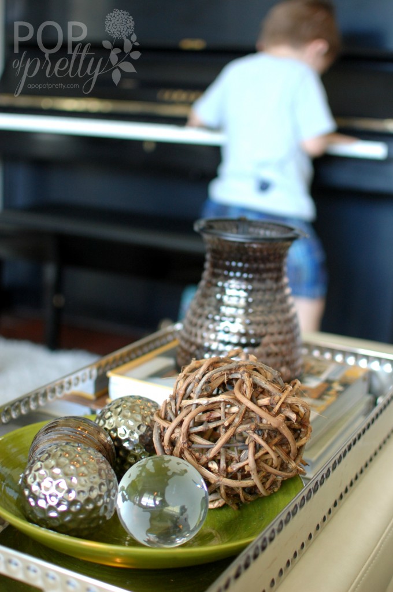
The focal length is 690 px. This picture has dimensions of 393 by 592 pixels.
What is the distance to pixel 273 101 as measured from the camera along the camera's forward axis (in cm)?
186

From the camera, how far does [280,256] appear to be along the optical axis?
0.85 m

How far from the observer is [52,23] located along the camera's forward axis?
255 centimetres

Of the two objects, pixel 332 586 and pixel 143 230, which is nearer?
pixel 332 586

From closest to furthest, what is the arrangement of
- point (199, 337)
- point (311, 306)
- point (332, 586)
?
1. point (332, 586)
2. point (199, 337)
3. point (311, 306)

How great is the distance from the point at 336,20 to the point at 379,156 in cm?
47

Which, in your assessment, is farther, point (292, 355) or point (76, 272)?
point (76, 272)

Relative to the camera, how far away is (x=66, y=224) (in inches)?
86.0

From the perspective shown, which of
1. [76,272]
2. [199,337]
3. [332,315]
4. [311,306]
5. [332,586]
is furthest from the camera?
[76,272]

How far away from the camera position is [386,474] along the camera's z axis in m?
0.75

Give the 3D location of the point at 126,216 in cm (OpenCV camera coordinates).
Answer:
(-24, -28, 239)

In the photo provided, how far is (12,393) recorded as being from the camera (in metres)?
1.87

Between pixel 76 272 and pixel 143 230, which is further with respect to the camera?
pixel 76 272

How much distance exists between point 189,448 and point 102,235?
1.61 meters

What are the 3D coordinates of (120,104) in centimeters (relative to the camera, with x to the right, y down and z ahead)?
(-26, -66, 238)

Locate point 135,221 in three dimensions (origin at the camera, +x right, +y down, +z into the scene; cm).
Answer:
(-20, -25, 229)

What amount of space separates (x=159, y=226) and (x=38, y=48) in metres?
0.93

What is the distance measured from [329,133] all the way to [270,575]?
1.68 metres

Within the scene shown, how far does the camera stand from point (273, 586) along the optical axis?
0.53 m

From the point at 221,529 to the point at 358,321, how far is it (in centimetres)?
183

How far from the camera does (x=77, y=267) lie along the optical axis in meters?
2.51

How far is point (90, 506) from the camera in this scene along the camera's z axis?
1.68ft

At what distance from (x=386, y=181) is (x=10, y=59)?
1.50 meters
